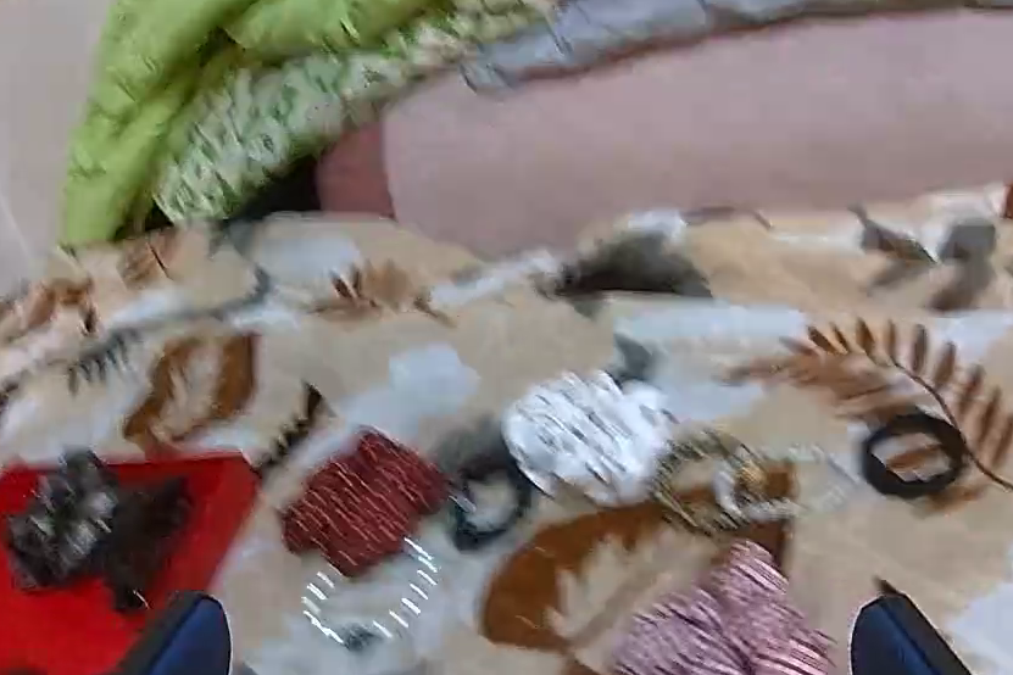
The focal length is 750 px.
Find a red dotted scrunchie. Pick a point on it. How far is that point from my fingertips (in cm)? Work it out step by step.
Where the fingertips would meet: pixel (546, 587), depth ≈ 12.9 cm
Red dotted scrunchie: pixel (361, 501), depth ≈ 36.9 cm
Forward = object depth - fingertip depth = 36.9 - 12.9 = 24.0 cm
Right of the fingertips ≈ -9.2 cm
Down from the fingertips ≈ 2.4 cm
Total distance = sqrt(forward^2 + right^2 + down^2) = sqrt(24.0^2 + (-9.2)^2 + 2.4^2) = 25.8 cm
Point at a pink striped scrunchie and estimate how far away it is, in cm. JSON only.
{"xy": [733, 665], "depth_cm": 26.5}
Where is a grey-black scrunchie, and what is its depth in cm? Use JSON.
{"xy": [62, 519], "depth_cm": 39.6}
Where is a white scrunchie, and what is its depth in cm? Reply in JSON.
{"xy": [586, 434], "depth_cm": 36.3}
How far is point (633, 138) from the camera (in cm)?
55.6
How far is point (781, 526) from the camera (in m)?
0.336
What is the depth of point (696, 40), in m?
0.532
